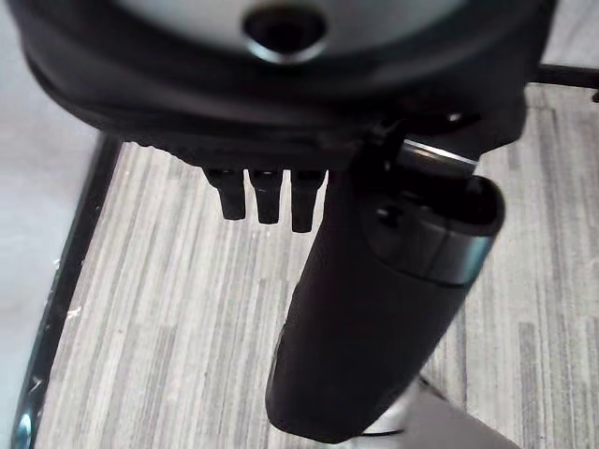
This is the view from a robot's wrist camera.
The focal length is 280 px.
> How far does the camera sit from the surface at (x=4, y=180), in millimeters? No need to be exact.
About 489 millimetres
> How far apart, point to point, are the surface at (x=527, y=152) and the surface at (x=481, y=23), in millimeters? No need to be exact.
About 780 millimetres
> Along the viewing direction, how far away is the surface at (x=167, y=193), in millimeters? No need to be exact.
About 679 millimetres
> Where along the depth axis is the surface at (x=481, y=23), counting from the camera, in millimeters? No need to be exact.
About 36 millimetres
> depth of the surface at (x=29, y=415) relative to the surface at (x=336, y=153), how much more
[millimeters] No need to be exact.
About 504 millimetres
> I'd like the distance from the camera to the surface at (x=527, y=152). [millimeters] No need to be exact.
About 624 millimetres
